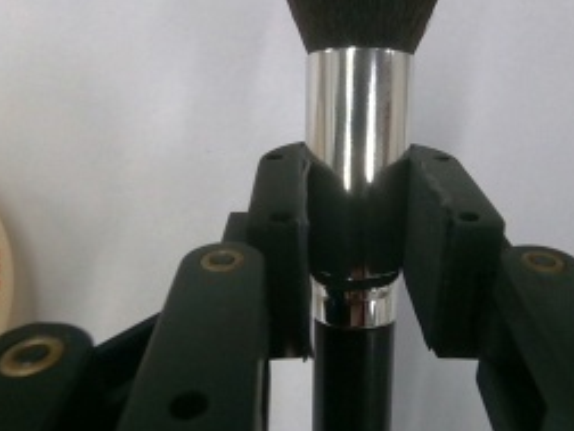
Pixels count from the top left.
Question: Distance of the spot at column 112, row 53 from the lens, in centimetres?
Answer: 19.7 centimetres

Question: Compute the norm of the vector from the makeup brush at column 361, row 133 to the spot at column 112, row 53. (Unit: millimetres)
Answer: 135 millimetres

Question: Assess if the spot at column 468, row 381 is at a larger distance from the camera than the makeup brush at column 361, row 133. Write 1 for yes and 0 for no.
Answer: 1

